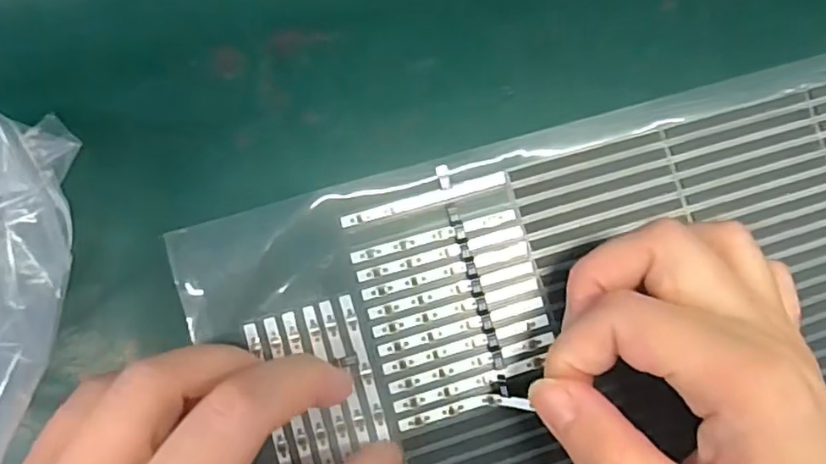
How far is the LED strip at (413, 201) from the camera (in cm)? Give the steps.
Edges: (341, 224), (506, 177)
True size ≈ 6.0 cm
Size in pixels = sqrt((506 - 341)^2 + (224 - 177)^2) = 172 px
Focal length ≈ 610 px
Distance from the camera = focal length * true size / size in pixels = 610 * 6.0 / 172 = 21.3 cm
